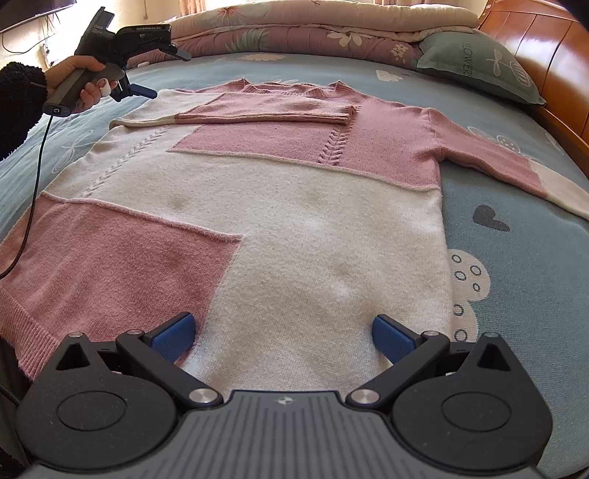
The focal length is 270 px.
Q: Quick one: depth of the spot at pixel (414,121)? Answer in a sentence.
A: The range from the camera to the spot at pixel (414,121) is 31.6cm.
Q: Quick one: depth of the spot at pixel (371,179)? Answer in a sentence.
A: The range from the camera to the spot at pixel (371,179) is 22.6cm.
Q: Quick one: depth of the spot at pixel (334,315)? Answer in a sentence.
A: The range from the camera to the spot at pixel (334,315) is 14.7cm.
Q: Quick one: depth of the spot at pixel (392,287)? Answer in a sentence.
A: The range from the camera to the spot at pixel (392,287) is 15.7cm.
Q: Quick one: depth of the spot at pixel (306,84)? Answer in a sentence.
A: The range from the camera to the spot at pixel (306,84) is 42.6cm.
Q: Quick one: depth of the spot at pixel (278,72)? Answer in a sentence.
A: The range from the camera to the spot at pixel (278,72) is 52.4cm.
